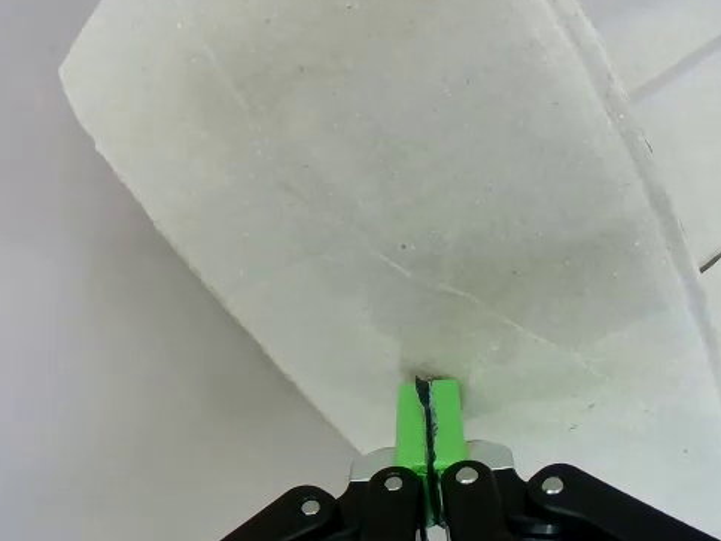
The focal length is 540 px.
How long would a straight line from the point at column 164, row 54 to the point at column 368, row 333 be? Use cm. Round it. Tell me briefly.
Close to 9 cm.
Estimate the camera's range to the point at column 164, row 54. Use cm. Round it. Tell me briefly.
It's 12 cm away.
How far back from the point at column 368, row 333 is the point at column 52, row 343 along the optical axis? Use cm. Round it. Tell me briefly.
Around 8 cm deeper.
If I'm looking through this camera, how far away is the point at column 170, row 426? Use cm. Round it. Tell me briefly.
It's roughly 24 cm from the lens.
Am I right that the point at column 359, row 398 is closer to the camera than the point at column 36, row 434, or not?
Yes.
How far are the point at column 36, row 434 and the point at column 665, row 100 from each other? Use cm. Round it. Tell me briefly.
About 34 cm.
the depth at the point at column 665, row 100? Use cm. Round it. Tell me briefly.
About 19 cm.
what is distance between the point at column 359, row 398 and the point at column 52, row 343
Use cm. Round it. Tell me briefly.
~16 cm
